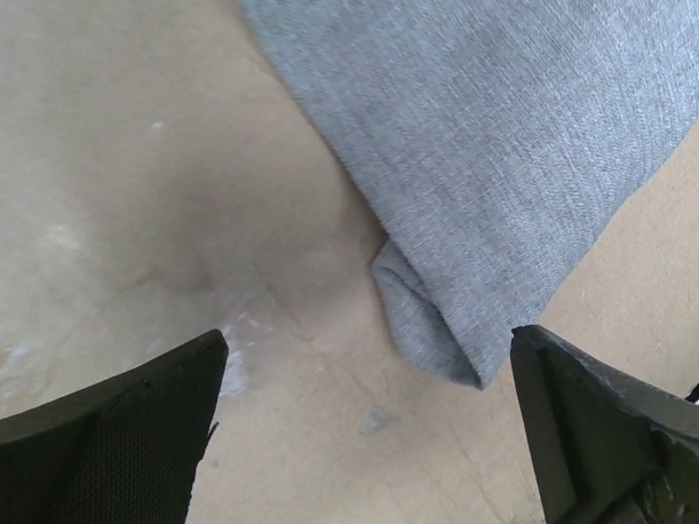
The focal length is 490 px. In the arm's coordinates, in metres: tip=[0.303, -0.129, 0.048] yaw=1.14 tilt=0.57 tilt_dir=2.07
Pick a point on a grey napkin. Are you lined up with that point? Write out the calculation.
Grey napkin: at (503, 94)
Spot straight below the gripper: (343, 285)
Gap right in the image ≈ 0.049 m
Gap up in the image ≈ 0.068 m
Image right, in the arm's axes = (cos(yaw), sin(yaw)) = (cos(1.14), sin(1.14)) = (0.418, 0.909)
Image up, in the arm's axes = (-sin(yaw), cos(yaw)) = (-0.909, 0.418)
Move = gap right × image right + gap up × image up = 0.049 × (0.418, 0.909) + 0.068 × (-0.909, 0.418) = (-0.041, 0.073) m
Goal = tip + move = (0.303, -0.129) + (-0.041, 0.073) = (0.262, -0.056) m
Length of the move = √((-0.041)² + 0.073²) = 0.084 m
Lined up (within 0.02 m)? 0.084 ≥ 0.02, so no
